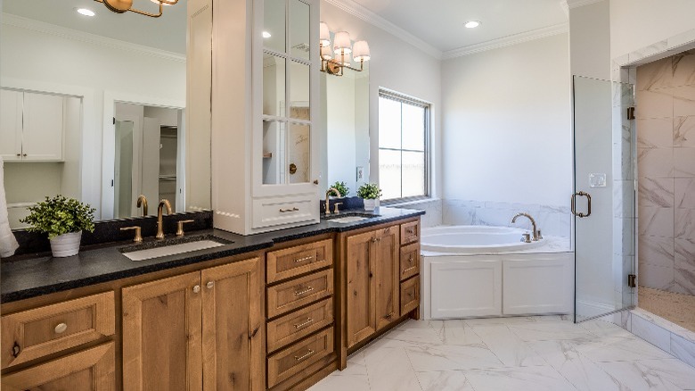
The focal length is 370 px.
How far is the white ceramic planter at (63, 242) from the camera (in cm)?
148.8
